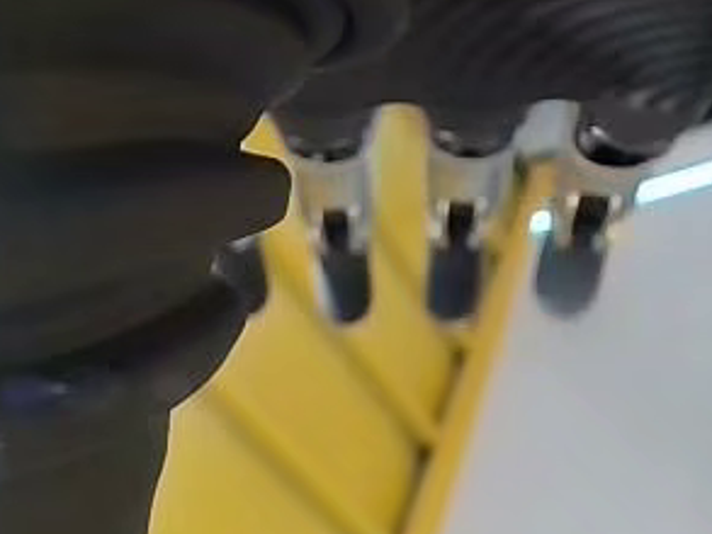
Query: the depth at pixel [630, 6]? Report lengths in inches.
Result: Somewhere near 3.3 in.
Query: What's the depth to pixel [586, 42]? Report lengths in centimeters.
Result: Estimated at 9.0 cm.
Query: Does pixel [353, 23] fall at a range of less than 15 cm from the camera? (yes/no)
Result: Yes.
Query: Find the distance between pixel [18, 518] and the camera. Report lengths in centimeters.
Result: The camera is 6.2 cm from pixel [18, 518].
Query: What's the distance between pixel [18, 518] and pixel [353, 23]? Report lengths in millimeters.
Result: It's about 53 mm.
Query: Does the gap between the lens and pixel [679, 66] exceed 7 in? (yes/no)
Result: No.
